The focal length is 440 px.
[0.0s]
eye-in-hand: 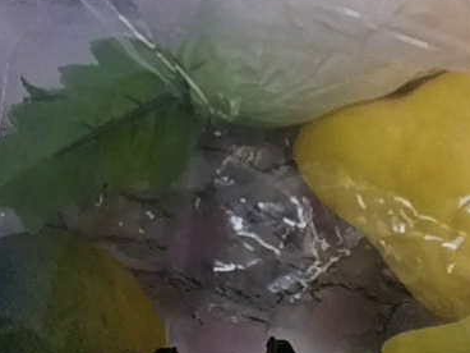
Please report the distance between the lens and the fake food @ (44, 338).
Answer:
About 7.6 cm.
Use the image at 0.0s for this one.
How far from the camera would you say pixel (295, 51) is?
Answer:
10.3 cm.
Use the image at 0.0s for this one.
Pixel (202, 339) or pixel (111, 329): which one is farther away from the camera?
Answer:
I'd go with pixel (202, 339).
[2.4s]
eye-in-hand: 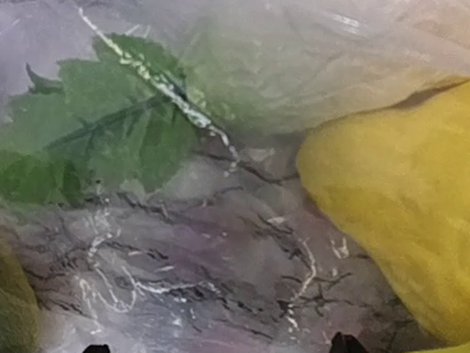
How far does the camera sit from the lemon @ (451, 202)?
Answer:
That's 9.0 cm.
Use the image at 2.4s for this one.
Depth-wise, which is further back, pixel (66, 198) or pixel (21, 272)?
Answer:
Pixel (21, 272).
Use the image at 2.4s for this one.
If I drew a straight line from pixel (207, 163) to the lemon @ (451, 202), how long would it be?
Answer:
Roughly 7.7 cm in a straight line.
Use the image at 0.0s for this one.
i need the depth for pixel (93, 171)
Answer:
It's roughly 11.1 cm from the lens.
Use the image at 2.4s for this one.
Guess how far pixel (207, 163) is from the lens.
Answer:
It's about 14.1 cm away.
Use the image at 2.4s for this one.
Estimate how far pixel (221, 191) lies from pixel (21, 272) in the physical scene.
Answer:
roughly 7.6 cm
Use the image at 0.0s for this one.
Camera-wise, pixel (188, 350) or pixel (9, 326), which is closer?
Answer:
That's pixel (9, 326).
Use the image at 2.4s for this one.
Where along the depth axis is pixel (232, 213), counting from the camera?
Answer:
Pixel (232, 213) sits about 14.1 cm away.
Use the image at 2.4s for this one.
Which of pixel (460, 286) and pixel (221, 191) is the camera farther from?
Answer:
Pixel (221, 191).
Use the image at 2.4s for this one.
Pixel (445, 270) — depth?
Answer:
That's 9.0 cm.
